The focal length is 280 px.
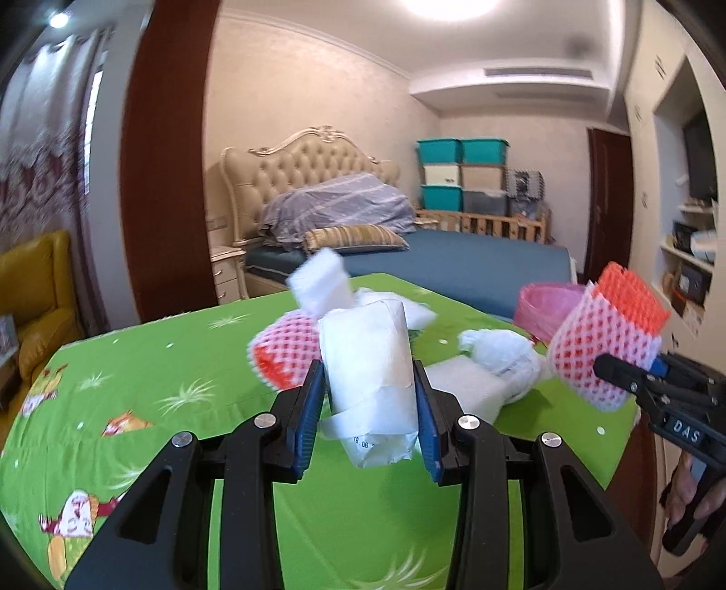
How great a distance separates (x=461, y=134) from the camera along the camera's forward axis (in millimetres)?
3660

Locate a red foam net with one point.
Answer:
[284, 359]

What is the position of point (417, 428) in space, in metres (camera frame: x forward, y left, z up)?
(0.094, -0.019, -0.047)

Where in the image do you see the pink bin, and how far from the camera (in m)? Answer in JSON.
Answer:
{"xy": [543, 302], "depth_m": 0.496}

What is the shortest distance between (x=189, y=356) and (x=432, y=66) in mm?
4060

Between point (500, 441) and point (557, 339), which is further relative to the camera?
point (557, 339)

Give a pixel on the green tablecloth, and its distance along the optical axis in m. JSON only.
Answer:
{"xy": [159, 391], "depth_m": 0.257}

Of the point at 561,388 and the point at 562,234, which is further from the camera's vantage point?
the point at 562,234

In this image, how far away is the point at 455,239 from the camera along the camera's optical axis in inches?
77.25

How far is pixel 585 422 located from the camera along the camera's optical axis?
0.641 ft

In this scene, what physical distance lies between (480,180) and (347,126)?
166.7 cm

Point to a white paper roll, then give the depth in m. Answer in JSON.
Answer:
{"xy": [370, 363], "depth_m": 0.110}

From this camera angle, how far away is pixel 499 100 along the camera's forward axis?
2.818 m

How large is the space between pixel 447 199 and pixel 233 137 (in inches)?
102.64

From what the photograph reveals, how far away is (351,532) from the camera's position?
13.7 cm

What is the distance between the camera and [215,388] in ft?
0.904

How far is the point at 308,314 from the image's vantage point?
0.282 m

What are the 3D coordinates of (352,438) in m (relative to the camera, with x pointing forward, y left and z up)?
(0.095, 0.005, -0.051)

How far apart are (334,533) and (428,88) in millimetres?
4194

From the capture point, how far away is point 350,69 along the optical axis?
2.294m

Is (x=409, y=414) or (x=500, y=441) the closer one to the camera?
(x=500, y=441)
